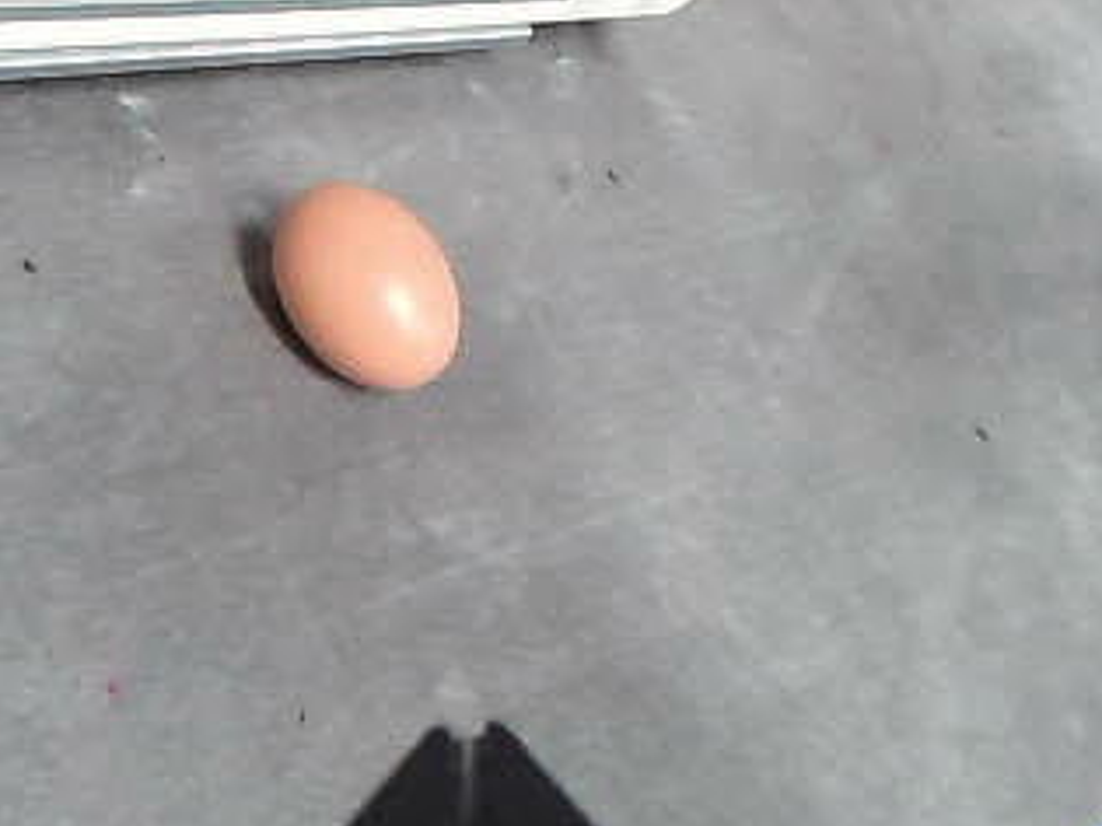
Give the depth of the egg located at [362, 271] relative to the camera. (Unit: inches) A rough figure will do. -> The camera is 16 in from the egg located at [362, 271].
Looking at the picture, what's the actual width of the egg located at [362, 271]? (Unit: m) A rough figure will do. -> The egg located at [362, 271]: about 0.06 m.
